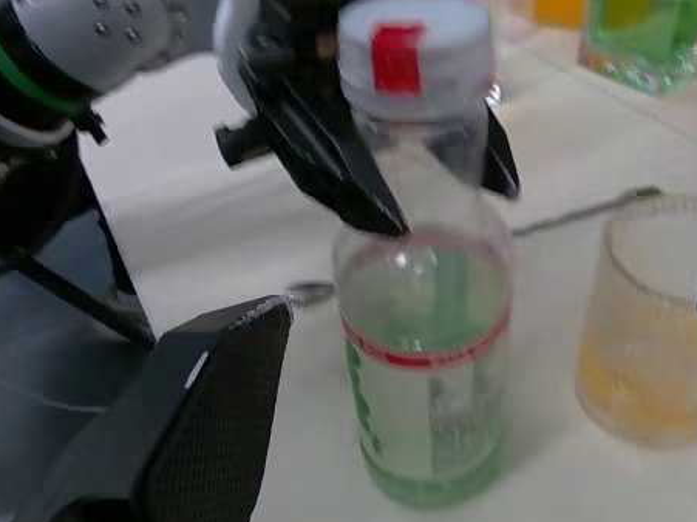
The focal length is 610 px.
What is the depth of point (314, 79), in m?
0.19
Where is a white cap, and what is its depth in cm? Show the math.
Location: (416, 50)
Endpoints: (339, 57), (492, 57)
Apparent size = 492 − 339 = 153 px
True size ≈ 3.5 cm
Distance = focal length × true size ÷ apparent size = 610 × 3.5 ÷ 153 = 14.0 cm
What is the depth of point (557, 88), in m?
0.53
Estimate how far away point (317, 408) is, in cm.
29.0
